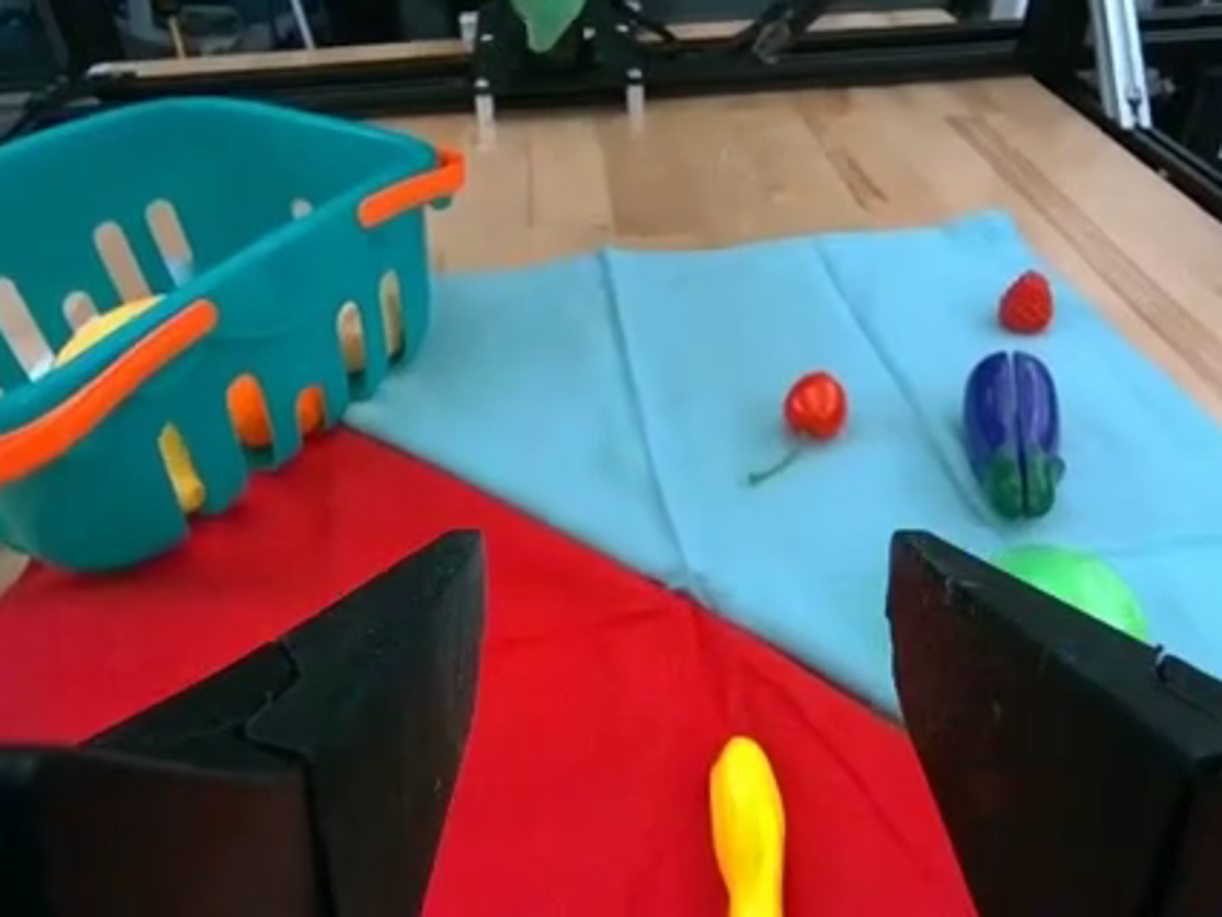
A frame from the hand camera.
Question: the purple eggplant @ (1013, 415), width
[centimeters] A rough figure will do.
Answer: about 3 cm

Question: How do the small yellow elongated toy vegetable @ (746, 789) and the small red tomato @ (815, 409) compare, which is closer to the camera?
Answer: the small yellow elongated toy vegetable

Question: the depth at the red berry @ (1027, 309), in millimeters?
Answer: about 409 mm

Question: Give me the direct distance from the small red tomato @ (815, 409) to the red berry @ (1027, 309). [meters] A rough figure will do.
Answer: about 0.13 m

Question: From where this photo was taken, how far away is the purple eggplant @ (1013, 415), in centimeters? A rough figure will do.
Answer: about 33 cm

